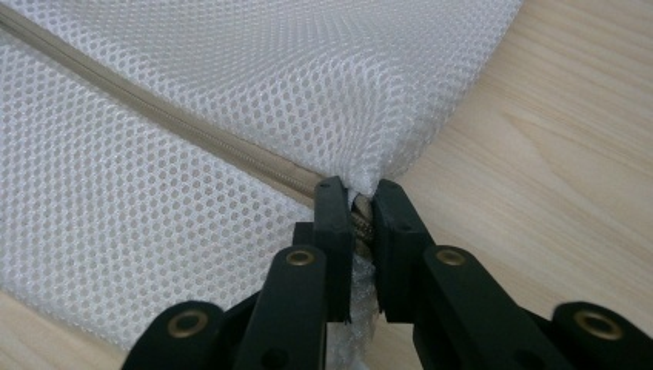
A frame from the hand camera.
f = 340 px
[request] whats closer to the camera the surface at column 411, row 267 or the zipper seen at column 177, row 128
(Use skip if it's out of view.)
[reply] the surface at column 411, row 267
